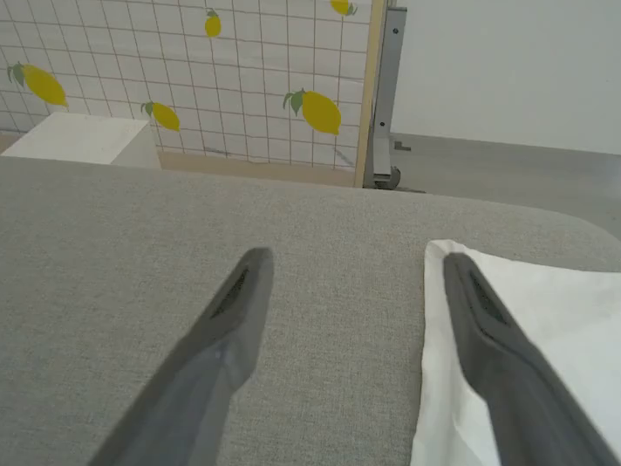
1. What distance separates pixel (0, 450) from the camera?
around 22.7 cm
2. How far are pixel (317, 11) and pixel (454, 181) from each other?
around 53.7 cm
3. Tell me whether pixel (317, 11) is closer to the camera than pixel (454, 181). (yes/no)
yes
4. Is pixel (518, 277) in excess of 10 cm from the lens? (yes/no)
yes
5. distance from pixel (206, 147) to pixel (518, 277)?
around 79.8 cm
6. how far away is pixel (1, 411) from the camera in this shot
around 24.2 cm
7. Tell me the distance from the viewpoint to pixel (410, 253).
around 34.9 cm
8. What depth does the camera see pixel (206, 147) at?
around 97.2 cm
